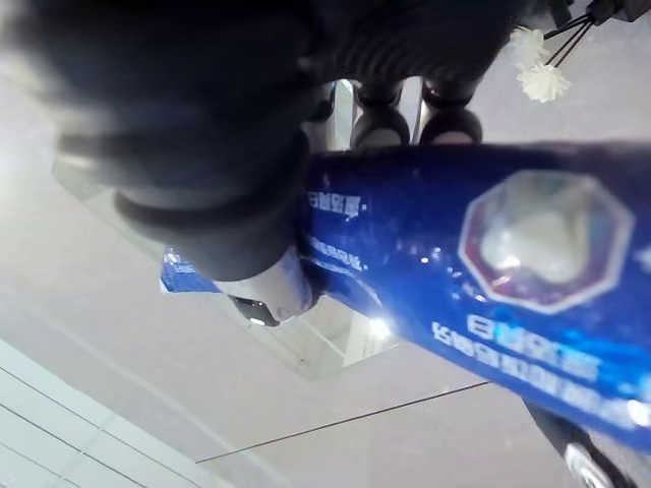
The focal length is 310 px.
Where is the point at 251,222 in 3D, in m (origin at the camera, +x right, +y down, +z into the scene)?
(-0.014, -0.007, 0.066)

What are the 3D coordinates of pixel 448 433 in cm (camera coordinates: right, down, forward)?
(32.9, 44.7, 76.2)

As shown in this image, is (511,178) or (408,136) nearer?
(511,178)

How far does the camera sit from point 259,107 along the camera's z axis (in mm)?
53

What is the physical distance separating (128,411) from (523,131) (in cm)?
136.9

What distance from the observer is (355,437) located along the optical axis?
86.0cm

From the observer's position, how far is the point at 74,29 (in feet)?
0.126

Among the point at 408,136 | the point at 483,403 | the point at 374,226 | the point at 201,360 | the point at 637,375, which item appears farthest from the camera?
the point at 201,360

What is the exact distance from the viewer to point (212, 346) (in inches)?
31.44

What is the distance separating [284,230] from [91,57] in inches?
1.85

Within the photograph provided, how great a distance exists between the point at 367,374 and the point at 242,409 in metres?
0.428

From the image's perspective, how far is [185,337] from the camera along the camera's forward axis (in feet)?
2.625

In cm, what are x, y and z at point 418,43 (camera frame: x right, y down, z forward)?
(2.1, -4.4, 6.3)

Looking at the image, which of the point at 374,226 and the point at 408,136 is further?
the point at 408,136

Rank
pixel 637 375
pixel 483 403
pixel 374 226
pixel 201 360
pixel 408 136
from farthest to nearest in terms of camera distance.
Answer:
pixel 201 360 → pixel 483 403 → pixel 408 136 → pixel 374 226 → pixel 637 375

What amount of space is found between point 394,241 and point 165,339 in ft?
2.910

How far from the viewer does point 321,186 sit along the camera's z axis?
9.2cm

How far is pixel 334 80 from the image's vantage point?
0.072 meters

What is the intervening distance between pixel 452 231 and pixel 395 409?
0.816m

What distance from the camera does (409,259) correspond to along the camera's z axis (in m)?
0.075

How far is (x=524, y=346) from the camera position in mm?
61

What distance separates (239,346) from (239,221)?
775mm
